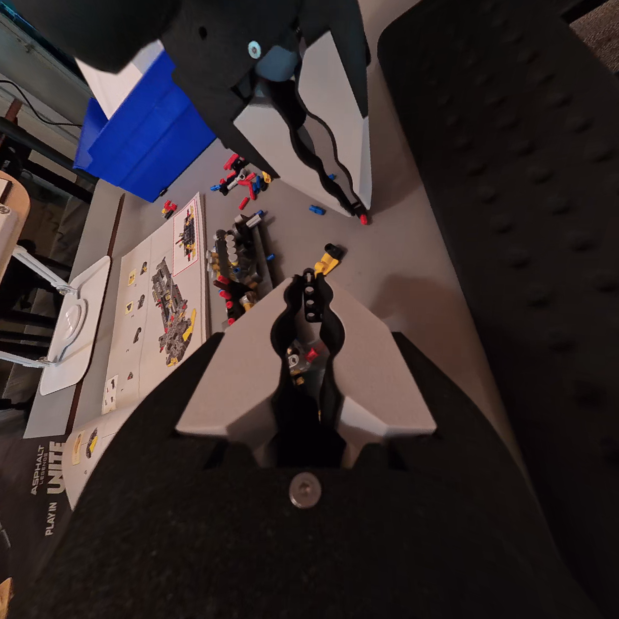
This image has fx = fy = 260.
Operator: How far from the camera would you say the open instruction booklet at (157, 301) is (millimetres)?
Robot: Looks like 336 millimetres.
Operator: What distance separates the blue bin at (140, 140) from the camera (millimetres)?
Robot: The depth is 355 millimetres.
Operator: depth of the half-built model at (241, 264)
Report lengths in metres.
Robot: Roughly 0.243 metres from the viewpoint.
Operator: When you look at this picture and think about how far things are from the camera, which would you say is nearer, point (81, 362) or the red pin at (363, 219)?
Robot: The red pin at (363, 219) is nearer the lens.
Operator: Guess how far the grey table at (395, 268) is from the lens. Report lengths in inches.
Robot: 7.3 inches or so.
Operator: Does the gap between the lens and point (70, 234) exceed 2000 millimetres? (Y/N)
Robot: Y.
